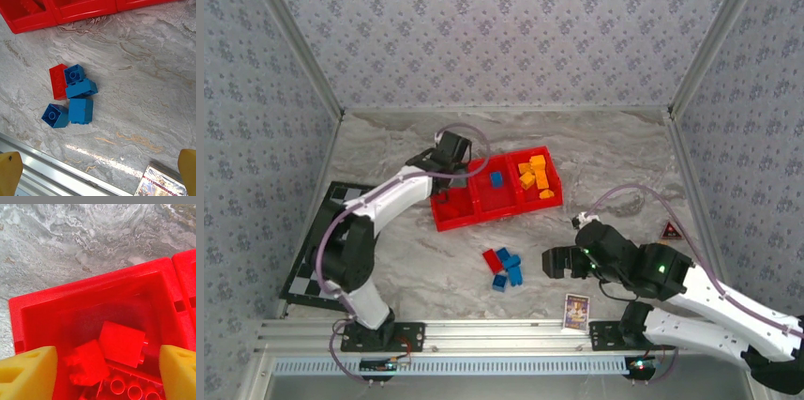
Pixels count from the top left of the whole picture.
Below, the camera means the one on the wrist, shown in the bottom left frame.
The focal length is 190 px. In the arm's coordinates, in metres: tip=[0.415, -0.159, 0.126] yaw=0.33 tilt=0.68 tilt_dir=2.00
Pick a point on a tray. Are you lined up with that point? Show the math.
Tray: pixel (93, 280)
Where the gripper would land if lowered vertically: (114, 344)
Gap right in the picture ≈ -0.013 m
Gap up in the picture ≈ 0.047 m
Picture right, in the arm's axes = (cos(yaw), sin(yaw)) = (cos(0.33), sin(0.33)) = (0.946, 0.324)
Picture up, in the arm's axes = (-sin(yaw), cos(yaw)) = (-0.324, 0.946)
Move = gap right · picture right + gap up · picture up = -0.013 · (0.946, 0.324) + 0.047 · (-0.324, 0.946) = (-0.028, 0.040) m
Goal = tip + move = (0.415, -0.159) + (-0.028, 0.040) = (0.387, -0.119) m
Length of the move = √((-0.028)² + 0.040²) = 0.049 m
Lined up (within 0.02 m)? 0.049 ≥ 0.02, so no
